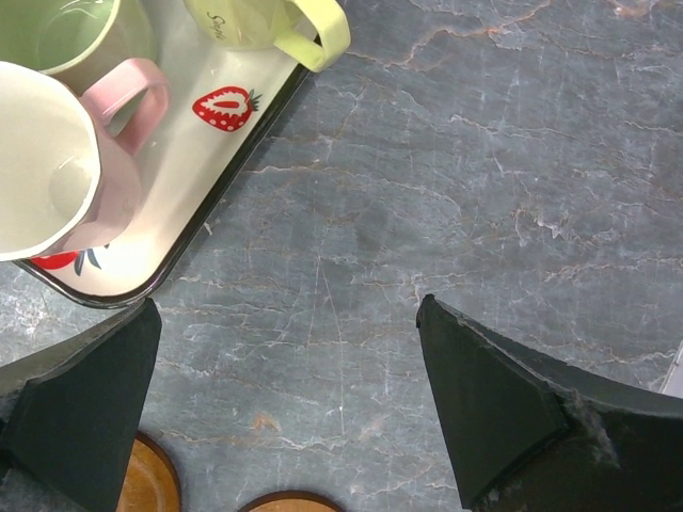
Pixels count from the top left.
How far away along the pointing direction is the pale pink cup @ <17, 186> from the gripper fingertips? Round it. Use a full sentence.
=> Only counting the approach direction, the pale pink cup @ <17, 186> is forward of the fingertip plane by 11cm.
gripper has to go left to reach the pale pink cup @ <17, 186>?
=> yep
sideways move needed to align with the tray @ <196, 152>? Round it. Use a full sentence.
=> The arm's lateral step to align the jaws with the tray @ <196, 152> is 6cm left.
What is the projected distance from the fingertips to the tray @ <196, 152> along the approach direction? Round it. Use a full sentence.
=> Only counting the approach direction, the tray @ <196, 152> is forward of the fingertip plane by 17cm.
